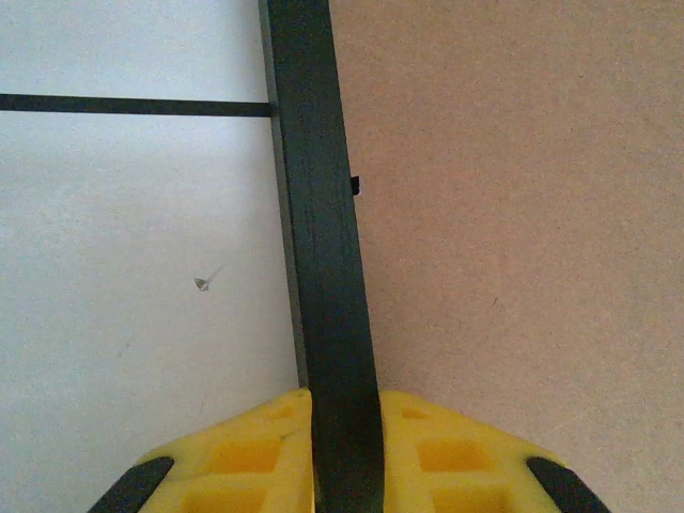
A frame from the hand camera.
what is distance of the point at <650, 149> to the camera 14.4 cm
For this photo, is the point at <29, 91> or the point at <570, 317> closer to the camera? the point at <29, 91>
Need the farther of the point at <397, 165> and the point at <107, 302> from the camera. the point at <397, 165>
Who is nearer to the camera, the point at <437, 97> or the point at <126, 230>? the point at <126, 230>
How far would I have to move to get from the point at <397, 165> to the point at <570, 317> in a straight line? 6.9 cm
